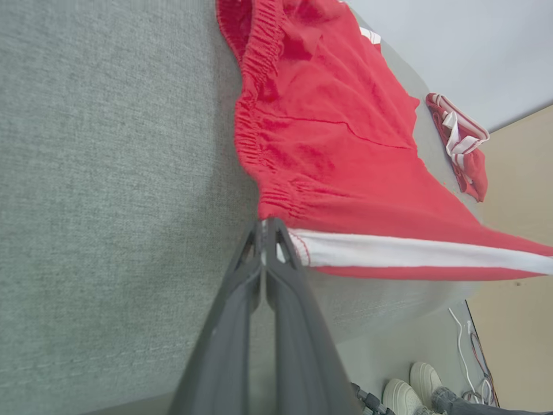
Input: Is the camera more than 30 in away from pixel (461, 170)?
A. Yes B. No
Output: B
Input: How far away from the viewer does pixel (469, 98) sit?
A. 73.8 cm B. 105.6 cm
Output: B
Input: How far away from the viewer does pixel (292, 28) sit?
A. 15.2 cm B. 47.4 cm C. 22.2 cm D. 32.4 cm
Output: C
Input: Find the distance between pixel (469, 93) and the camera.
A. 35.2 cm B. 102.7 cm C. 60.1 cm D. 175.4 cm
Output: B
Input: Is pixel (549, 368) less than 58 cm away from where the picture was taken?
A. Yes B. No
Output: B
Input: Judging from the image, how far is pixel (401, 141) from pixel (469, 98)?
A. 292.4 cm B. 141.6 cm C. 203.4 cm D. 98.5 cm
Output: D
